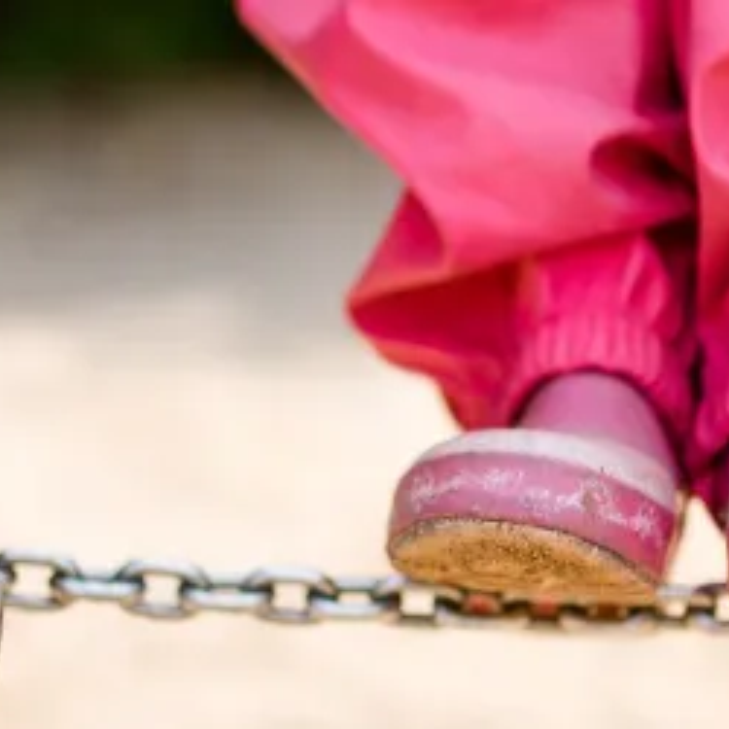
1. Tell me the distance from the viewpoint to the pink rubber boot at (546, 500). Use a full sentence.
Relative to the camera, the pink rubber boot at (546, 500) sits at a depth of 39.9 inches.
